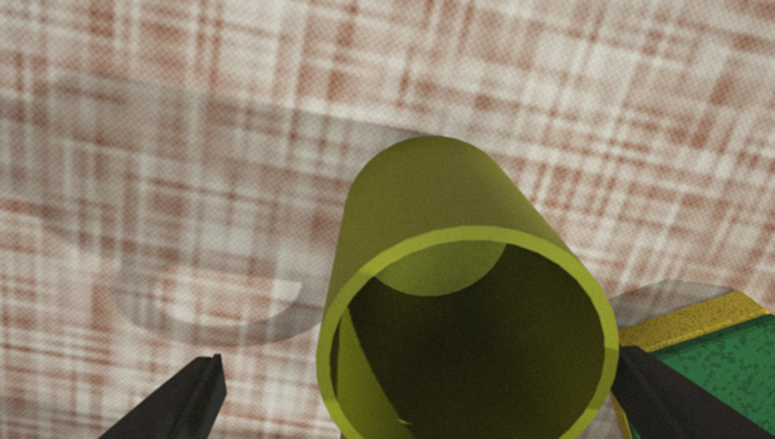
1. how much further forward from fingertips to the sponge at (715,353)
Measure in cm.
Approximately 6 cm.
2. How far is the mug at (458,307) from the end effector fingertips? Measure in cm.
Roughly 7 cm.
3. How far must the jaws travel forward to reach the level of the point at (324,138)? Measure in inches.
About 3 in along the axis.
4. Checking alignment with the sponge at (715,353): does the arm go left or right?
The sponge at (715,353)? right.
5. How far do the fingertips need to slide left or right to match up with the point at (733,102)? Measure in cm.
Maybe 12 cm right.
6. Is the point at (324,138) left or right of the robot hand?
Going by the photo, left.
